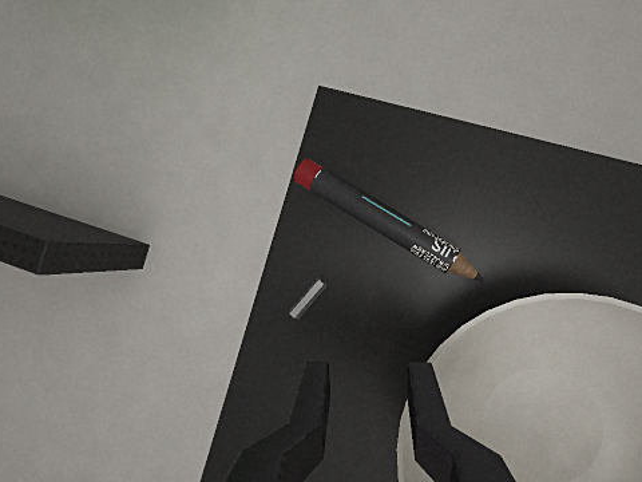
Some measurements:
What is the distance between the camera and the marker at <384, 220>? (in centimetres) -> 24.9 cm.
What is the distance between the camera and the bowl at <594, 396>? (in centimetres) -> 22.9 cm.
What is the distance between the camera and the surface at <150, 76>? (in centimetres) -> 140.5 cm.
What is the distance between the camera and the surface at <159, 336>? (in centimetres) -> 136.5 cm.
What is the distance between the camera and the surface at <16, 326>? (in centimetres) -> 149.7 cm.
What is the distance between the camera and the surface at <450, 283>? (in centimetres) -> 25.6 cm.
